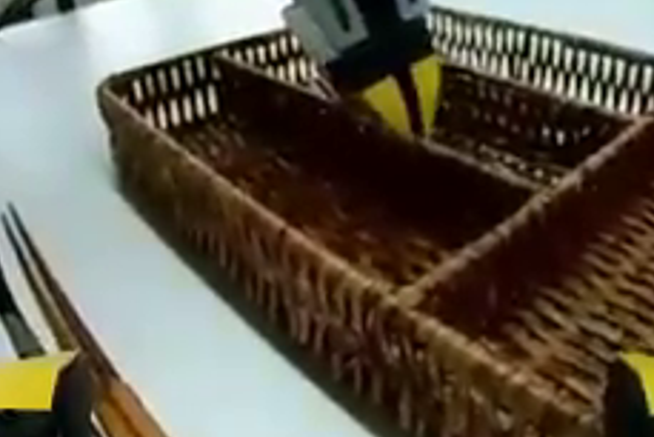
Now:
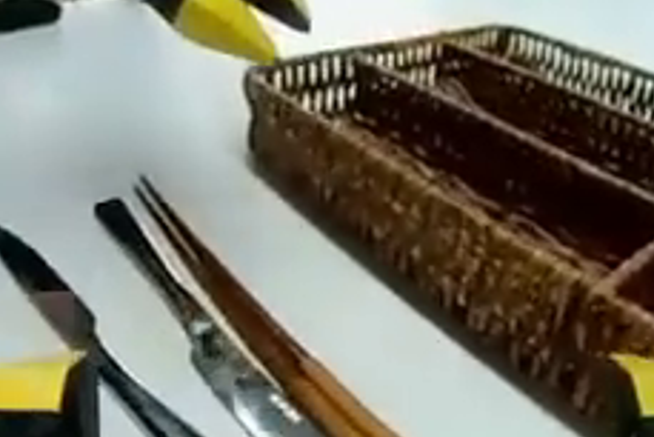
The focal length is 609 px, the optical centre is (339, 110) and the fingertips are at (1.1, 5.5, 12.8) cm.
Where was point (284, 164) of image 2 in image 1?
[135, 178]
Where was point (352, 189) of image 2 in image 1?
[185, 199]
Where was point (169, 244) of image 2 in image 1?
[22, 272]
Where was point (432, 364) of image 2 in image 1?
[251, 383]
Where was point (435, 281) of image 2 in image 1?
[260, 293]
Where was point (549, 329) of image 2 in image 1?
[359, 343]
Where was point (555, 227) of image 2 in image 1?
[405, 220]
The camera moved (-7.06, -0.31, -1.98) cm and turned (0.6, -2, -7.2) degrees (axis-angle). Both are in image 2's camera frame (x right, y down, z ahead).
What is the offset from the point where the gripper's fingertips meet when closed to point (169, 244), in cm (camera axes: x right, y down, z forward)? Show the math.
In image 1: (22, 272)
Lens distortion: too large to triangulate
Depth ≈ 27.9 cm
Right of the camera ≈ -8.1 cm
Down from the camera ≈ 6.4 cm
Offset = (right, down, depth) - fingertips = (-8.1, 6.4, 27.9) - (1.1, 5.5, 12.8) = (-9.2, 0.9, 15.1) cm
Is that point where the fingertips would close? no
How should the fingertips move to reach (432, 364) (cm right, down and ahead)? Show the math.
In image 1: (251, 383)
Lens distortion: too large to triangulate
Depth ≈ 21.4 cm
Right of the camera ≈ 3.5 cm
Down from the camera ≈ 9.6 cm
Offset = (right, down, depth) - fingertips = (3.5, 9.6, 21.4) - (1.1, 5.5, 12.8) = (2.4, 4.1, 8.6) cm
Is that point where the fingertips would close? no
